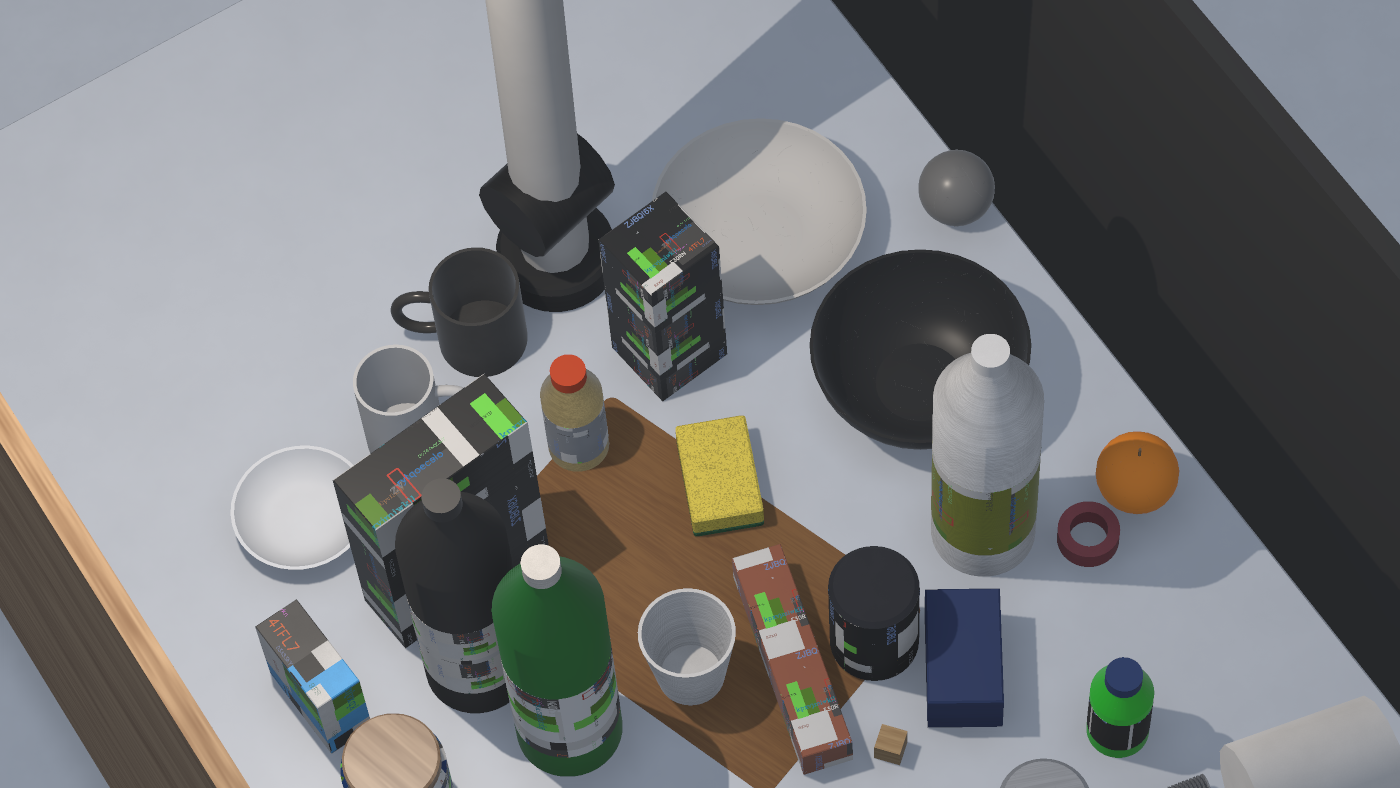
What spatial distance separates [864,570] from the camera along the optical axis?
3266mm

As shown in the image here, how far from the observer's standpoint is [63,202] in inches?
141.52

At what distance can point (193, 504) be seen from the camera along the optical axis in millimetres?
3445

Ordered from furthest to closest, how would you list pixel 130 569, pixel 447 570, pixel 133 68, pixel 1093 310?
pixel 1093 310, pixel 133 68, pixel 130 569, pixel 447 570

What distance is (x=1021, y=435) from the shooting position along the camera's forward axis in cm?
317.7

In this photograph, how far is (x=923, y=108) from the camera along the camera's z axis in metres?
4.121

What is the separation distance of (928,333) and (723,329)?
181mm

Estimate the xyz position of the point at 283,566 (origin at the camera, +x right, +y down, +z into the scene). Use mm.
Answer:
(-349, 145, 3384)

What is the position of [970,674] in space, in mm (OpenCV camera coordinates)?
(220, 228, 3282)

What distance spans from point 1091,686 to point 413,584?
55.3 cm

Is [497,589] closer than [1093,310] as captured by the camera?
Yes

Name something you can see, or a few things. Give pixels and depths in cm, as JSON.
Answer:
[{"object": "mug", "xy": [472, 312], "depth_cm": 351.8}, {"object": "bottle", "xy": [558, 663], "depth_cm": 311.6}]

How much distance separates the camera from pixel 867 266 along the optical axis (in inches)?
135.84

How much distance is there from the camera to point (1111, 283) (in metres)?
3.889

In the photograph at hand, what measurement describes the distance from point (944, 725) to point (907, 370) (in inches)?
13.16

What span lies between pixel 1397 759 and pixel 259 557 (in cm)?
115.4

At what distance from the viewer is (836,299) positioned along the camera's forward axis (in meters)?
3.447

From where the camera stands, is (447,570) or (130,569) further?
(130,569)
